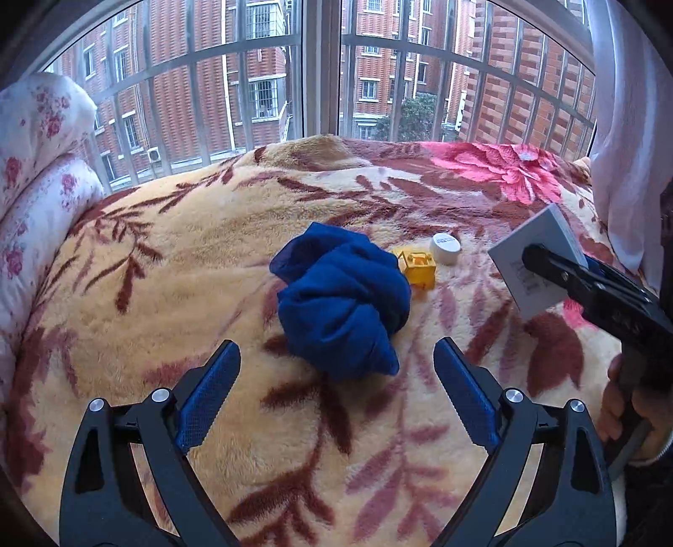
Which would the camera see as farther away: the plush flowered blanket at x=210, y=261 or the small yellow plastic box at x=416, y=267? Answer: plush flowered blanket
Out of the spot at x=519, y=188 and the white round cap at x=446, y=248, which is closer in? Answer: white round cap at x=446, y=248
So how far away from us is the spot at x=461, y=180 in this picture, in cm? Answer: 36
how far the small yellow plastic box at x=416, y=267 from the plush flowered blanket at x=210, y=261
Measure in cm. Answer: 18
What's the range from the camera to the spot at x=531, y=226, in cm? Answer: 14
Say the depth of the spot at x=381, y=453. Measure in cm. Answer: 13
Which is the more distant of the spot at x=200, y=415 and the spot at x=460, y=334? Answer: spot at x=460, y=334
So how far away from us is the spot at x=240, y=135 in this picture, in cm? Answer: 47
